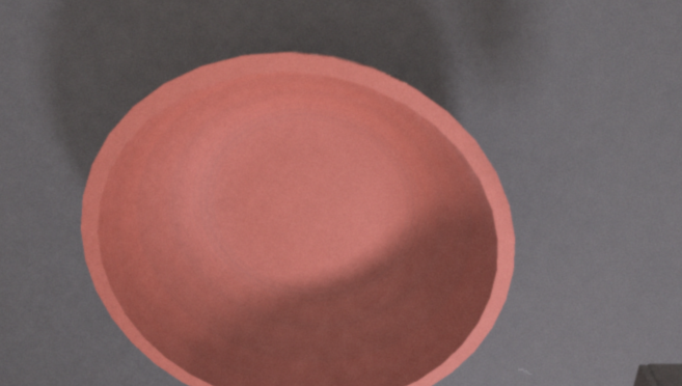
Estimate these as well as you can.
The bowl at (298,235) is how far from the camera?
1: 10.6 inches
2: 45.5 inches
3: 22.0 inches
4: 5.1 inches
4: 5.1 inches
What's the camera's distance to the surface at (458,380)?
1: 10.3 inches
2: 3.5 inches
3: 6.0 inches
3: 6.0 inches
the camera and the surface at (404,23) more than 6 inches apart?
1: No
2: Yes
1: No
